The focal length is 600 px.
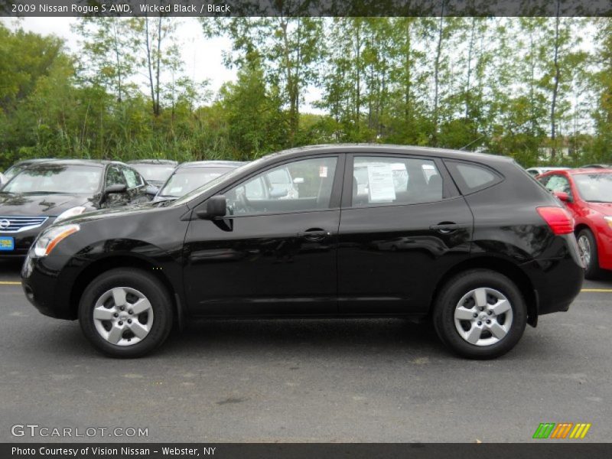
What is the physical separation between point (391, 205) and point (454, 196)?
532 millimetres

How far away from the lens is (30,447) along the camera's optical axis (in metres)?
3.32

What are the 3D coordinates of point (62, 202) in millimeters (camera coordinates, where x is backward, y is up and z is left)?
(-8602, 391, 3505)

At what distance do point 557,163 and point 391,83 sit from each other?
897 centimetres

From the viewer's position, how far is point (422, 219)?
4.82 meters

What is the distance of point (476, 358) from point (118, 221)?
3.10 m

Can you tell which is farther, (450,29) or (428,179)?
(450,29)

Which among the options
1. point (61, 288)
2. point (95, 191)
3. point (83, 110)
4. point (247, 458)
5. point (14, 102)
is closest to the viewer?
point (247, 458)

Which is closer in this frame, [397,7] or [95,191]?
[95,191]

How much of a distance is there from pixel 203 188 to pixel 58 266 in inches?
52.1

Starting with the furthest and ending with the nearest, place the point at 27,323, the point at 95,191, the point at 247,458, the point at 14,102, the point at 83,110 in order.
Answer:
the point at 14,102
the point at 83,110
the point at 95,191
the point at 27,323
the point at 247,458

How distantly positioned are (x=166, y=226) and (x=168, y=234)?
73mm

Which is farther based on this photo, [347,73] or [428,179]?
[347,73]

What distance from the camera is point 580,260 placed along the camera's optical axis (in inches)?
195

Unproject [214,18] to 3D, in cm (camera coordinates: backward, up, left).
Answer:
(-2572, 906, 393)

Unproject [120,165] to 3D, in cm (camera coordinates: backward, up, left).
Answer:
(-1116, 119, 346)

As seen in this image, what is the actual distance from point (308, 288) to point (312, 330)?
1.02 metres

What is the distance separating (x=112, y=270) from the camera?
15.8ft

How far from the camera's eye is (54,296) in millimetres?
4816

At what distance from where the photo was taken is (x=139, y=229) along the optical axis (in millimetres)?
4754

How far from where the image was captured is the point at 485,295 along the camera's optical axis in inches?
189

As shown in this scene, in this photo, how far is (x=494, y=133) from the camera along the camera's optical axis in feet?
91.7

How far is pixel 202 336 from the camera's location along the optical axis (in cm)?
546
